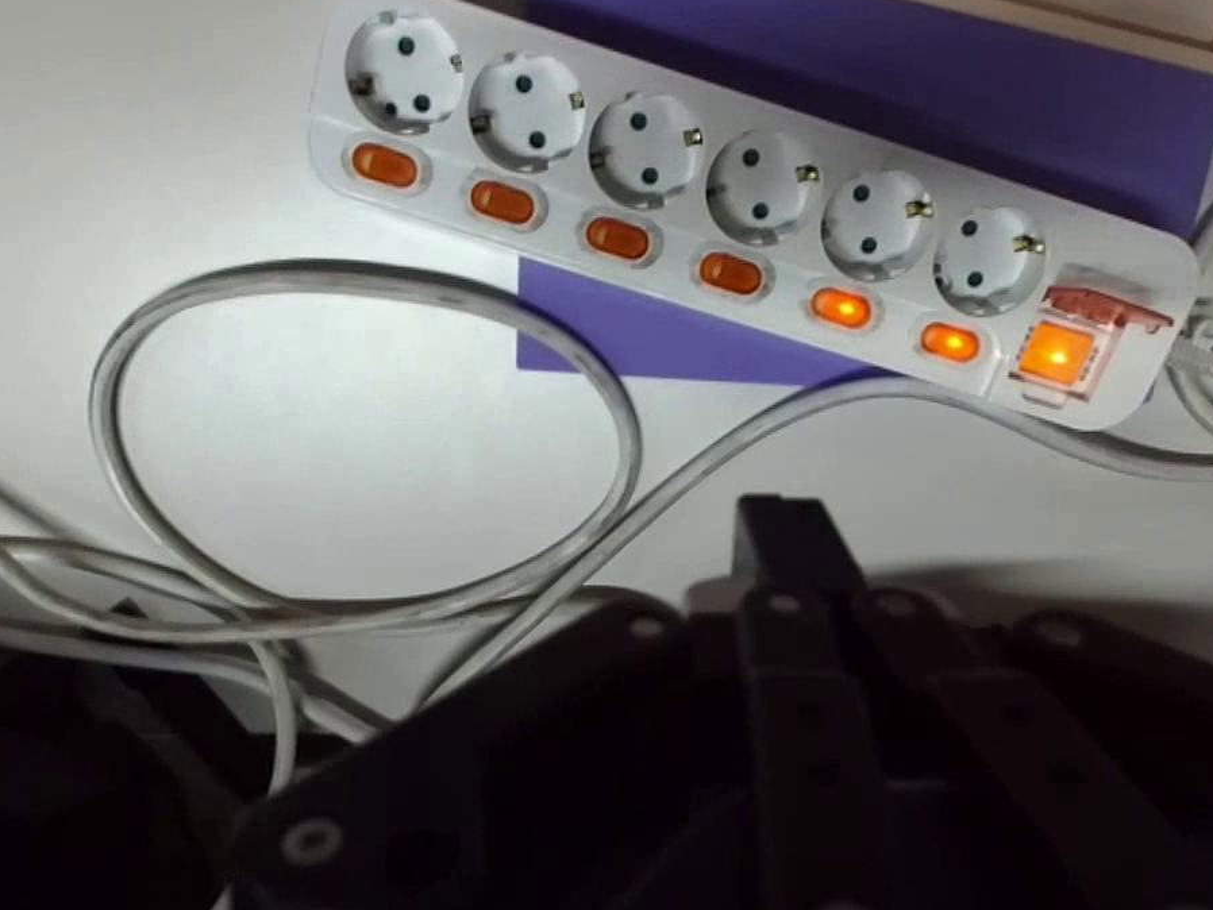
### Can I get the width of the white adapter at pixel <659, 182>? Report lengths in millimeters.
73 millimeters

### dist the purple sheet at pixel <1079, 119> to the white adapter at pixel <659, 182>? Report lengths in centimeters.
approx 15.9 centimeters

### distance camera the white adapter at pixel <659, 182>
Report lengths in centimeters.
I'd say 35.5 centimeters.

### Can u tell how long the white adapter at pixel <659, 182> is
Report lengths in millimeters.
around 311 millimeters

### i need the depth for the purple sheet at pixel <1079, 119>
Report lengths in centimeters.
Close to 36.7 centimeters.

